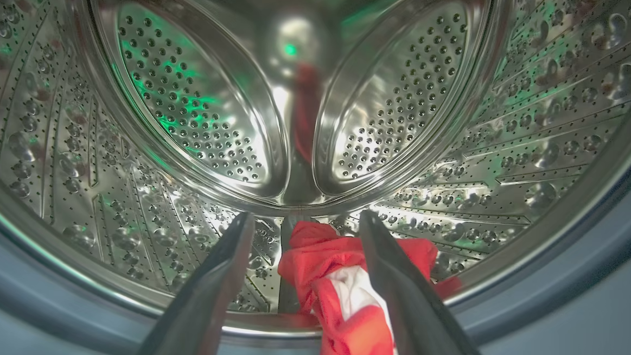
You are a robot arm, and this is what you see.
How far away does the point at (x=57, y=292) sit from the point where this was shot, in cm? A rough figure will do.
14 centimetres
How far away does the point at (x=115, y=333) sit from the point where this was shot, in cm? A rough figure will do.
14 centimetres
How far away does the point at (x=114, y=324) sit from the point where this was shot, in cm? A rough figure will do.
15 centimetres
